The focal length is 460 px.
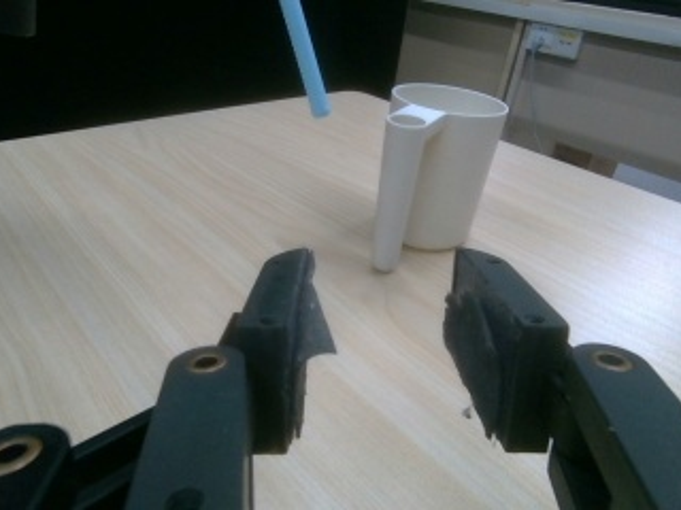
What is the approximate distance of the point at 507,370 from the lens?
0.076 metres

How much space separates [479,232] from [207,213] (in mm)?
205

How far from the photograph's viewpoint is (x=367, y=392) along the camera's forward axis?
0.703 ft

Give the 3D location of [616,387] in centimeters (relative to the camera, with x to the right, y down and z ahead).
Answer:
(3.7, 1.8, 6.2)

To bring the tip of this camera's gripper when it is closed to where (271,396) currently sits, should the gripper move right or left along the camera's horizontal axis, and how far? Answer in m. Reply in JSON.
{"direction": "left", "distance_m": 0.020}

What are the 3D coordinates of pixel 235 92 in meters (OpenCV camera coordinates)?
(-0.192, -0.297, 0.843)

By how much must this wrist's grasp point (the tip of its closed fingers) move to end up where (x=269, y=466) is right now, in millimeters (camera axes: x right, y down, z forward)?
(-36, 76, 67)

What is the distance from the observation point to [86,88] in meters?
0.671

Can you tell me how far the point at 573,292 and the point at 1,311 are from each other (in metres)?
0.332

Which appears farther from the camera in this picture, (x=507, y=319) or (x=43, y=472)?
(x=507, y=319)

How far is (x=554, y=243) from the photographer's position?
1.152ft

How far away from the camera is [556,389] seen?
0.073 m

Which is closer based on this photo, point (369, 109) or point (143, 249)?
point (143, 249)

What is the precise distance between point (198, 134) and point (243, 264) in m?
0.237

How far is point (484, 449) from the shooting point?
0.194m

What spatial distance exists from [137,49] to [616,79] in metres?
1.302

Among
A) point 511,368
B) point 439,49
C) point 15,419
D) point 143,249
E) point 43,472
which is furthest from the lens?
point 439,49

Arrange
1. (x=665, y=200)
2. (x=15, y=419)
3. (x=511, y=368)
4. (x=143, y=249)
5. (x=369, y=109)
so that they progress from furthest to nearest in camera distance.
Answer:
(x=369, y=109) > (x=665, y=200) > (x=143, y=249) > (x=15, y=419) > (x=511, y=368)

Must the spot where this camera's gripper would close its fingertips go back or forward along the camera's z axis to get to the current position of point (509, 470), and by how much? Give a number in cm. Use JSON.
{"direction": "forward", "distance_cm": 7.5}

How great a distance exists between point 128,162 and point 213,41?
0.462 m

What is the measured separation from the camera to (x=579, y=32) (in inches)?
52.86

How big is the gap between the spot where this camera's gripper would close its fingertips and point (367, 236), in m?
0.220

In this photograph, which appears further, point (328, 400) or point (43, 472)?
point (328, 400)

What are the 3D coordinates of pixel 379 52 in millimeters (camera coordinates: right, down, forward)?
(100, -512, 1163)

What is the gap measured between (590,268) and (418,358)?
168 mm

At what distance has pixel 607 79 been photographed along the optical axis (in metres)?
1.355

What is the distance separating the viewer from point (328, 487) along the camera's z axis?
175 mm
